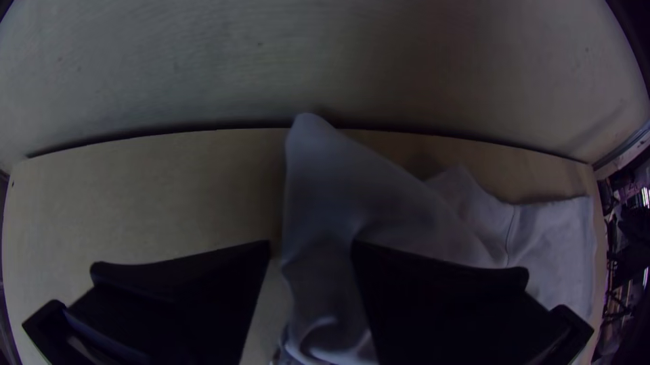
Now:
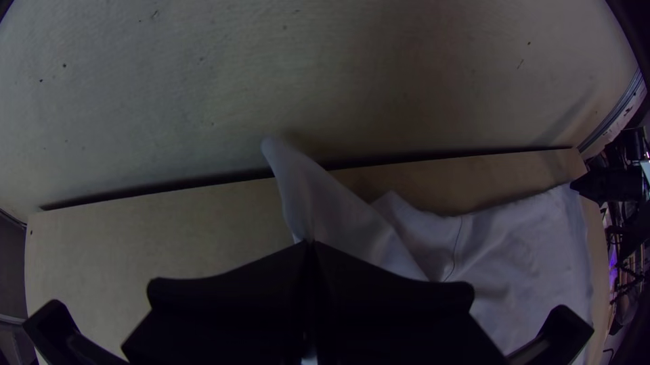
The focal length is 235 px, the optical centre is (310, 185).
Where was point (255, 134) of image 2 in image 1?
[312, 58]
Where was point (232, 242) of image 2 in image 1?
[260, 197]
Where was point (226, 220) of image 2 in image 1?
[254, 166]
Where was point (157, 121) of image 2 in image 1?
[183, 17]
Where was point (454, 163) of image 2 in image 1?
[503, 147]
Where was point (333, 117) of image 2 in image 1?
[410, 57]
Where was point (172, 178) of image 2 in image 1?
[183, 111]
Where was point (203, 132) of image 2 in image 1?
[243, 41]
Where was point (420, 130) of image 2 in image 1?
[483, 101]
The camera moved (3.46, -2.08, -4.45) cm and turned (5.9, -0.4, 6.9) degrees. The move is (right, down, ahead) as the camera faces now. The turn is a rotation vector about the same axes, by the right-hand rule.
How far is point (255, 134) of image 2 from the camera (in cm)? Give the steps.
Same point in image 1: (312, 58)
Lens distortion: too large to triangulate
Estimated depth ~ 16.8 cm
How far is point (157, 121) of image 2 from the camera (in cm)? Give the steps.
Same point in image 1: (183, 17)
Lens distortion: too large to triangulate
Estimated depth ~ 13.0 cm
